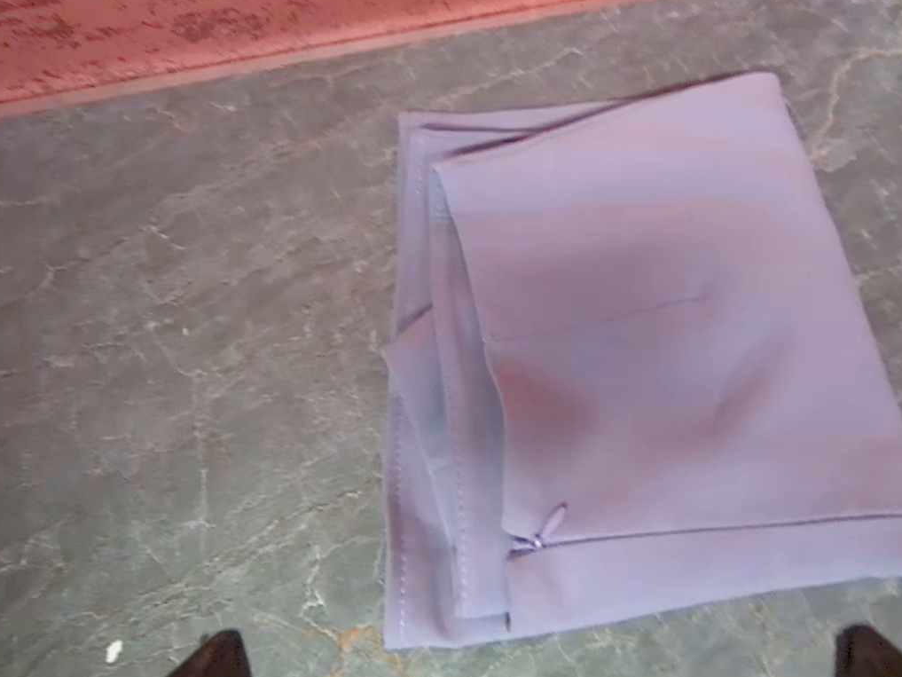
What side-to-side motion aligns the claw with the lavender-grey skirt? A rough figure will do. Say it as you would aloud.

right: five centimetres

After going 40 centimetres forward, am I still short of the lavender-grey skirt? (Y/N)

N

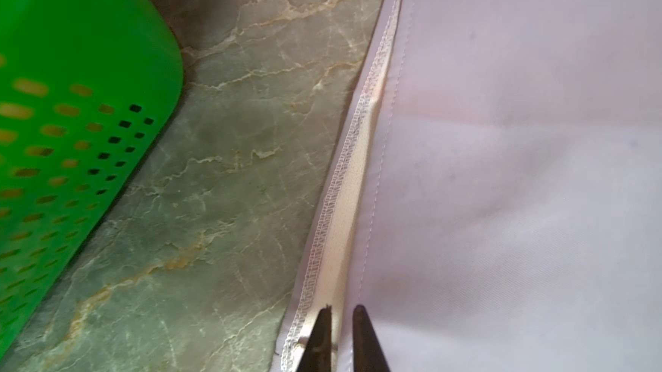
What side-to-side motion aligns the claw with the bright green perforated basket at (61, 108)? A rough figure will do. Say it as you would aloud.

left: nine centimetres

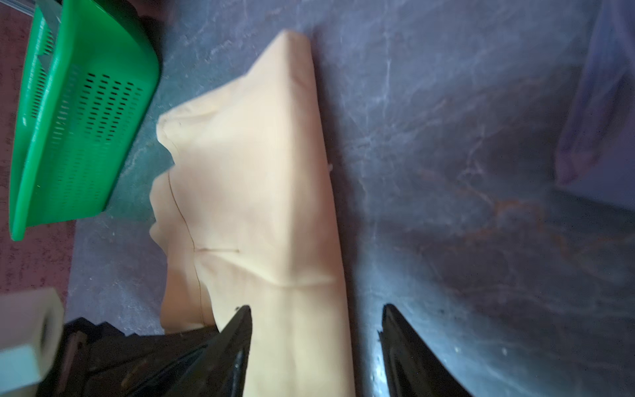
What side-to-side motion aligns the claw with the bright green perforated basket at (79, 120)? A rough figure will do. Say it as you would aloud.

left: twenty-nine centimetres

